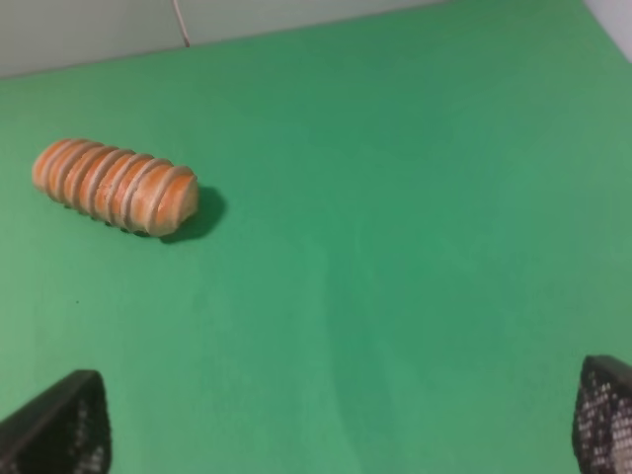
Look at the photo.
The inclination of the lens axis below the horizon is 50 degrees.
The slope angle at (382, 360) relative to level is 0 degrees.
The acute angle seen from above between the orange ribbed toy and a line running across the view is 23 degrees.
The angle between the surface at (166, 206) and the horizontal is 44 degrees.
